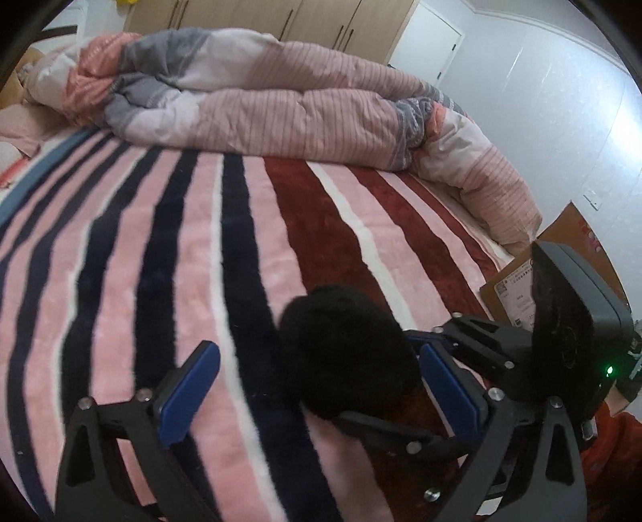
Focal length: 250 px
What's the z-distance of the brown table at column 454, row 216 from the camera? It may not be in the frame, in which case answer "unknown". unknown
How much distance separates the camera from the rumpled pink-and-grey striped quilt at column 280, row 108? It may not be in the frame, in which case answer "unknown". around 14 in
